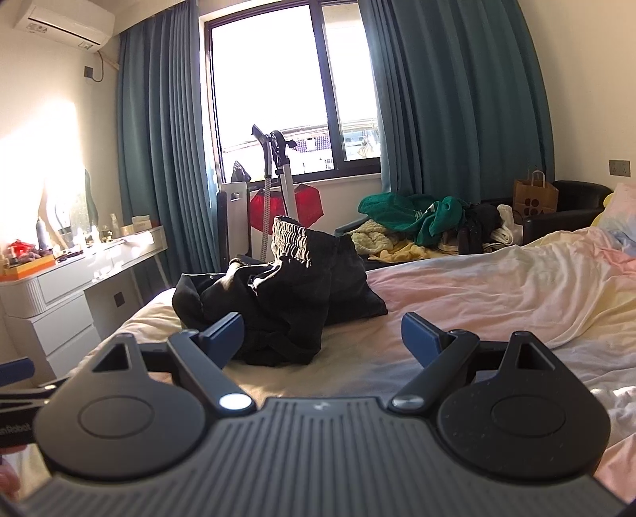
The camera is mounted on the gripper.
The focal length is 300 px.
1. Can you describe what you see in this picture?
A sunlit bedroom with black clothing on a pastel bed, a white desk on the left, a window with blue-green curtains, and a pile of clothes by a black chair.
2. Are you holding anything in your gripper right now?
No, the gripper's jaws are open with nothing between them.
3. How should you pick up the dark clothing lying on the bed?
Pinch a fold and lift gently.
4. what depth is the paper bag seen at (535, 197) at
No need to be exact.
Around 1395 millimetres.
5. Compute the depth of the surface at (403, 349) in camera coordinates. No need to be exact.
Around 435 millimetres.
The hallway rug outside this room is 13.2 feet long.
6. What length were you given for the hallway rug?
13.2 feet
